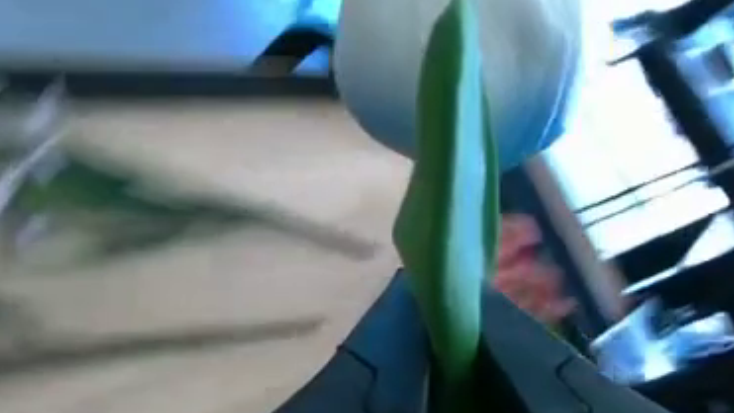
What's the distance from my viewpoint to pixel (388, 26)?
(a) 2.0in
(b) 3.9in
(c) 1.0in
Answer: b
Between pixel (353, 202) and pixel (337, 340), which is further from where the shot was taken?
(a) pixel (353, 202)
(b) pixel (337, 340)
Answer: a
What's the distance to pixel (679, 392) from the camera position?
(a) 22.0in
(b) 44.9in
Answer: a
